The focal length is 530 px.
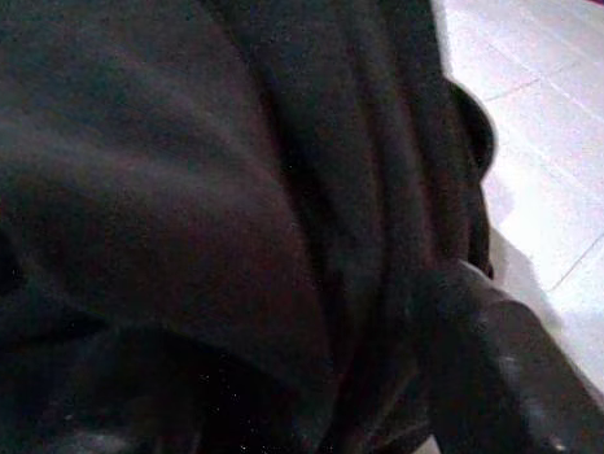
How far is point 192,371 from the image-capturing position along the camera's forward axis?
7.0 cm

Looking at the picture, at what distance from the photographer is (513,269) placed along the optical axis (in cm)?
22.7

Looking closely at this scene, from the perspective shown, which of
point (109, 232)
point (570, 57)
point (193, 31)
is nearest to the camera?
point (109, 232)

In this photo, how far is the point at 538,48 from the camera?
1.437 ft

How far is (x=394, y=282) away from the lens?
0.331 ft

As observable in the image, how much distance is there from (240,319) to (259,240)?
11mm

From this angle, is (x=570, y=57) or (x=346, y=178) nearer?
(x=346, y=178)

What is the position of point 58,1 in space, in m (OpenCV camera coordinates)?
(-0.034, -0.031, 0.072)

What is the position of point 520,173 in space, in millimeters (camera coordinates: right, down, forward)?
(115, -28, 284)

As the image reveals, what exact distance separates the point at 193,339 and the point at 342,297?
34 millimetres

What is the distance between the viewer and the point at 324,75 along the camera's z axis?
0.285ft

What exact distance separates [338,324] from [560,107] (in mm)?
333

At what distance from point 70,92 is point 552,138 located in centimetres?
31.9

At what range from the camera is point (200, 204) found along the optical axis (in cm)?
6.5

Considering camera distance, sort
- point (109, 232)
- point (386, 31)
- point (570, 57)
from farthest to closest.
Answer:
point (570, 57), point (386, 31), point (109, 232)

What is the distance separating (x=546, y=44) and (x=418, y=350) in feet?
1.437

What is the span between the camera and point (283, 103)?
0.290ft

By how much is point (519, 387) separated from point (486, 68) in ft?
1.161

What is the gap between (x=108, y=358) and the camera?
6.4 centimetres

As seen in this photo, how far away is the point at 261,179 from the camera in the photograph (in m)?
0.075

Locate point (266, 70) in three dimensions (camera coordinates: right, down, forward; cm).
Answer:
(-0.6, -2.6, 8.8)

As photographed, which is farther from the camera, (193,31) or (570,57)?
(570,57)

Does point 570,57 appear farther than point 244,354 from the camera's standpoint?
Yes
